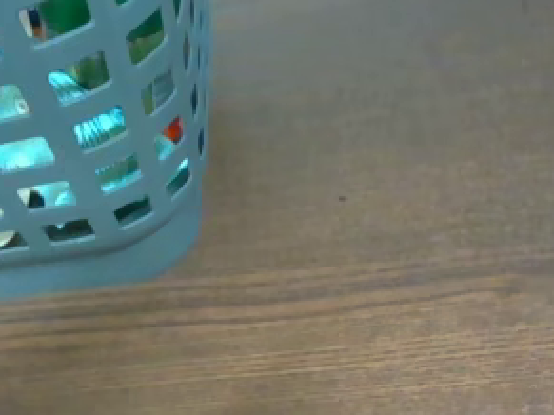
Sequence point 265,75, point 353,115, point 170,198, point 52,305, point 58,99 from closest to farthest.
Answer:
1. point 58,99
2. point 170,198
3. point 52,305
4. point 353,115
5. point 265,75

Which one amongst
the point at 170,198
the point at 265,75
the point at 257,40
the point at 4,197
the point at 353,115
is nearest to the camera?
the point at 4,197

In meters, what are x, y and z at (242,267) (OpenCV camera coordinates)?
(-0.017, 0.029, 0.299)

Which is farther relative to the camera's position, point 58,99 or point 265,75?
point 265,75

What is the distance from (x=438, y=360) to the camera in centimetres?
24.9

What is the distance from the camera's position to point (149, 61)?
21.8cm

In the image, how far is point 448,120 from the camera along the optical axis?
1.161 feet

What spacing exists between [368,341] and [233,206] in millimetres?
109

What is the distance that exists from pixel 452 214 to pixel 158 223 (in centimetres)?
13.9

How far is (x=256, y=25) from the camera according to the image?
1.523 ft

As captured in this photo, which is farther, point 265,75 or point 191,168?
point 265,75

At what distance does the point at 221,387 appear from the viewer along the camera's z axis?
25.3 centimetres

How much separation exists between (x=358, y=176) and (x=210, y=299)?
0.105 meters

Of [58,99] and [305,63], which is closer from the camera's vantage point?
[58,99]

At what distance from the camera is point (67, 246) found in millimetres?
273

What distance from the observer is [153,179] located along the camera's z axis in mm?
258

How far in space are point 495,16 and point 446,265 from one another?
0.214 metres

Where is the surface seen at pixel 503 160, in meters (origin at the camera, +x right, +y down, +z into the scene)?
(0.113, -0.023, 0.325)

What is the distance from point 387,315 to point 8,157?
170mm

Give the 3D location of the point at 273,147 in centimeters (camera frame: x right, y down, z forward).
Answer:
(-0.3, -3.4, 36.1)

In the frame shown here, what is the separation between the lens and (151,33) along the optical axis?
22.7 cm

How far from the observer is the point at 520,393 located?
236 mm

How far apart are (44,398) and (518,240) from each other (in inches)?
8.76
